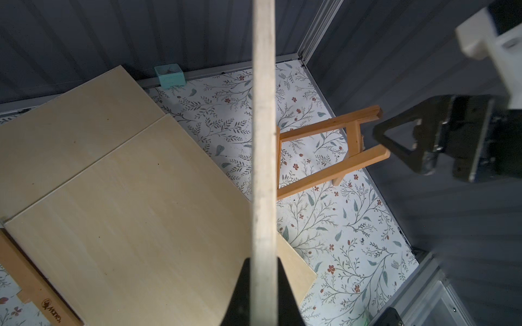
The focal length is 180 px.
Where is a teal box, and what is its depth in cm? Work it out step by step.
Pixel: (169, 72)
Edge pixels: (168, 64), (172, 86)
Span in the image = √((172 - 168)² + (86 - 64)²) = 22 px
Actual span ≈ 5.6 cm
Depth = focal length × actual span / span in the image = 180 × 5.6 / 22 = 45.8 cm
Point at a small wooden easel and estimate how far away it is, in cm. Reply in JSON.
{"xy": [359, 157], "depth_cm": 27.9}
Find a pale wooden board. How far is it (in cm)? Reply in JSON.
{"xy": [57, 139], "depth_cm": 32.9}
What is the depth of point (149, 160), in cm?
35.2
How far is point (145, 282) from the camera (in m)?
0.30
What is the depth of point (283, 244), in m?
0.37
